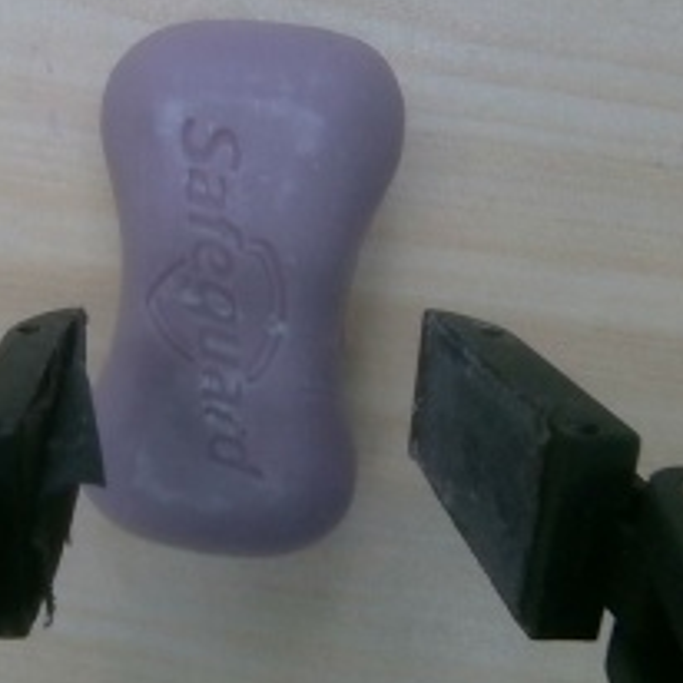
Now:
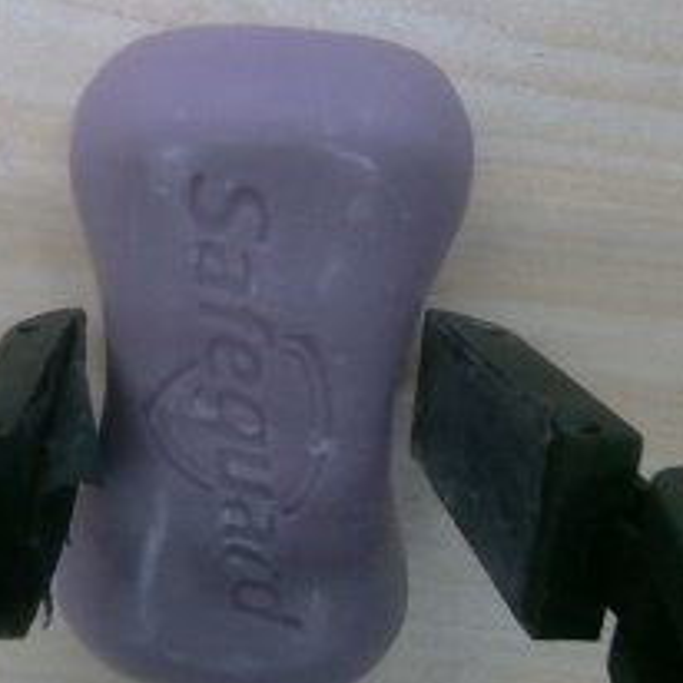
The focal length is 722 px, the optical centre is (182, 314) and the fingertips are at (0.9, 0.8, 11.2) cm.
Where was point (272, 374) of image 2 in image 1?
[241, 270]
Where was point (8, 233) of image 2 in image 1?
[54, 186]
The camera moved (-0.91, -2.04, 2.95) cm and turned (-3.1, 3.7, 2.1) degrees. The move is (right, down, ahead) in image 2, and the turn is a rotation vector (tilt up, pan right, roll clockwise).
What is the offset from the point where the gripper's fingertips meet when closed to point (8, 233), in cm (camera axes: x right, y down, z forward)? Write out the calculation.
Match in image 1: (54, 186)
Lens distortion: small
Without the rotation = (54, 186) rotated by (3.1, -3.7, -2.1) degrees = (-2, 149)
Shift in y = 149 - 233 = -84 px
Pixels from centre = 149 - 314 = -165 px
Depth = (focal length · move down - pixels from centre · move ahead) / shift = (722 · (-2.04) - (-165) · 2.95) / (-84) = (-1472.88 - (-486.75)) / (-84) = -986.13 / (-84) = 11.7 cm
Right of the camera = (x - centre x) · depth / focal length = (8 - 182) · 11.7 / 722 = -2.8 cm
Down from the camera = (y - centre y) · depth / focal length = (233 - 314) · 11.7 / 722 = -1.3 cm
Offset = (right, down, depth) - fingertips = (-2.8, -1.3, 11.7) - (0.9, 0.8, 11.2) = (-3.7, -2.1, 0.5) cm
Between the fingers? no
